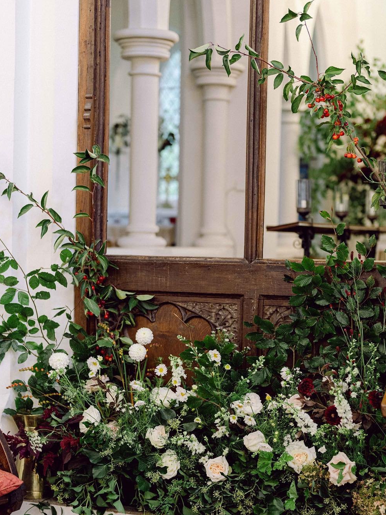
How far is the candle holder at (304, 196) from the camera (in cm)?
627.3
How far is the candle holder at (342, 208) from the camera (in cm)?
704.3
